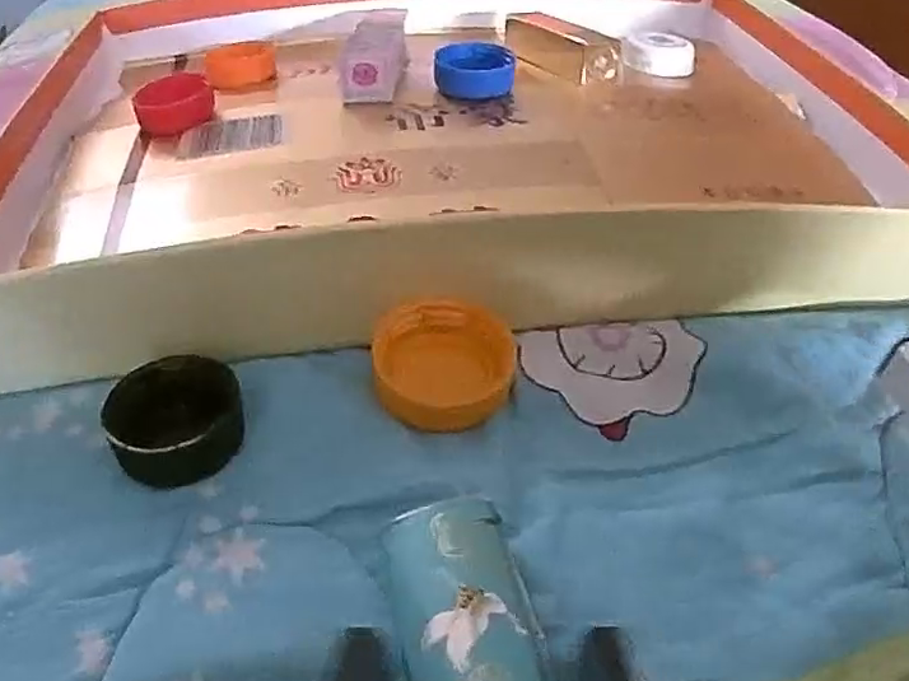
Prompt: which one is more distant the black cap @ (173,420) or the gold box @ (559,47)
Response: The gold box.

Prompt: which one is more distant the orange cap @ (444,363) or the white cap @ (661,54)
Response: The white cap.

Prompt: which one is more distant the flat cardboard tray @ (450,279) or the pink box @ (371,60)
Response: The pink box.

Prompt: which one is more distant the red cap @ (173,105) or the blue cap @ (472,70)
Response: The blue cap.

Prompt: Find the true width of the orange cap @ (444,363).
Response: 0.031 metres.

